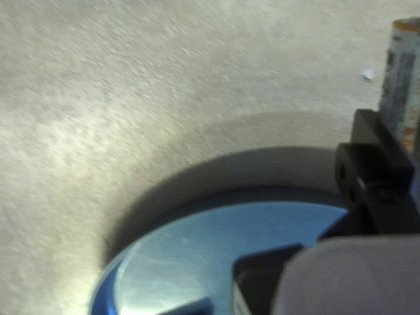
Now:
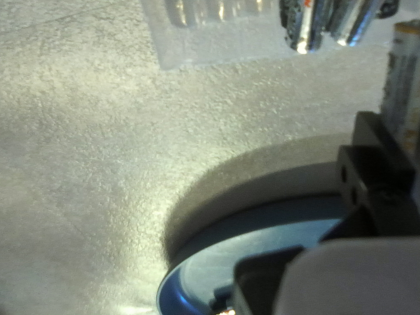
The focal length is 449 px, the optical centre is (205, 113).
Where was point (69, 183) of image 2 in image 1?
[8, 152]
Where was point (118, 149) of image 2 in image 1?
[67, 111]
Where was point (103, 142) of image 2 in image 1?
[52, 100]
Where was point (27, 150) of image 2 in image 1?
out of view
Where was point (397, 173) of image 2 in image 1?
on the gripper
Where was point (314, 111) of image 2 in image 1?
[264, 82]
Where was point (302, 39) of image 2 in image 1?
out of view
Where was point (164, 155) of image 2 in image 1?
[113, 123]
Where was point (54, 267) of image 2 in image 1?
out of view
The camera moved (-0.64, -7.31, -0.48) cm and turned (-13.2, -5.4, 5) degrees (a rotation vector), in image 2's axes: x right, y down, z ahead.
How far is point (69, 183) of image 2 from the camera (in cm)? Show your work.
Match in image 1: (8, 152)
Lens distortion: small
Without the rotation = (8, 152) rotated by (13.2, 5.4, -5) degrees = (56, 63)
Parallax in y = 63 - 183 = -120 px
Pixels from centre = 63 - 113 = -50 px
Depth = (focal length · move down - pixels from centre · move ahead) / parallax = (449 · (-7.31) - (-50) · (-0.48)) / (-120) = (-3282.19 - 24) / (-120) = -3306.19 / (-120) = 27.6 cm
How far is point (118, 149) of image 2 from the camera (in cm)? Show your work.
Match in image 1: (67, 111)
Lens distortion: small
Without the rotation = (67, 111) rotated by (13.2, 5.4, -5) degrees = (105, 17)
Parallax in y = 17 - 149 = -132 px
Pixels from centre = 17 - 113 = -96 px
Depth = (focal length · move down - pixels from centre · move ahead) / parallax = (449 · (-7.31) - (-96) · (-0.48)) / (-132) = (-3282.19 - 46.08) / (-132) = -3328.27 / (-132) = 25.2 cm
